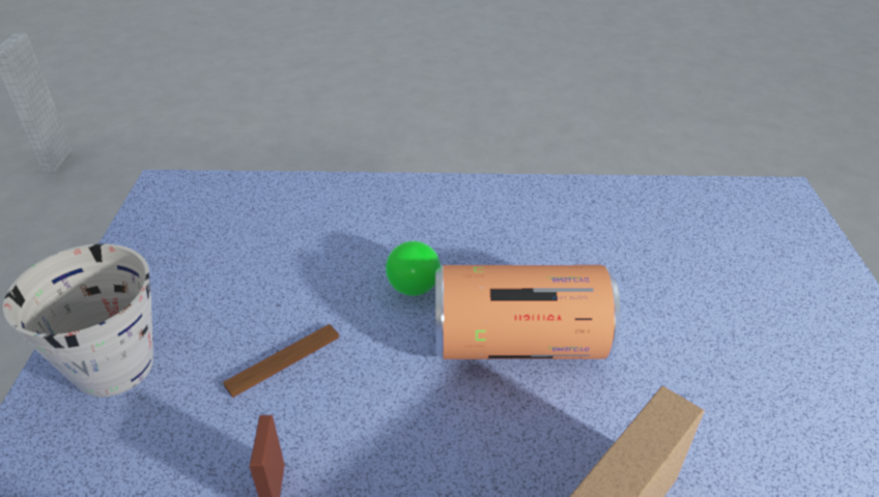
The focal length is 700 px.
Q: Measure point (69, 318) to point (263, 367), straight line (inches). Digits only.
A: 5.4
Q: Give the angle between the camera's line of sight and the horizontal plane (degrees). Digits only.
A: 40
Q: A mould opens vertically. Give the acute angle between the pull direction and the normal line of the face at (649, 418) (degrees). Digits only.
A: 0
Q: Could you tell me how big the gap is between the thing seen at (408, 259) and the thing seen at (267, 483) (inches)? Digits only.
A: 6.1
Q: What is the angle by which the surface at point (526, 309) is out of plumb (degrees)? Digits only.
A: 48
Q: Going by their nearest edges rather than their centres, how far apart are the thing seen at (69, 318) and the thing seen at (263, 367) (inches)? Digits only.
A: 2.1
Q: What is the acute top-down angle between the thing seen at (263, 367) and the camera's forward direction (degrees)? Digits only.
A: 50
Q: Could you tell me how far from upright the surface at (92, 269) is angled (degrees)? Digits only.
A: 12
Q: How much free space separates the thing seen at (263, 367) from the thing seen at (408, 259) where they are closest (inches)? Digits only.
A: 2.2
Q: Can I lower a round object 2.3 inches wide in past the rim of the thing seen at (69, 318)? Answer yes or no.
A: Yes.
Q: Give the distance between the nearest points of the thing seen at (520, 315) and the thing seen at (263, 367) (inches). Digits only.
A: 2.8
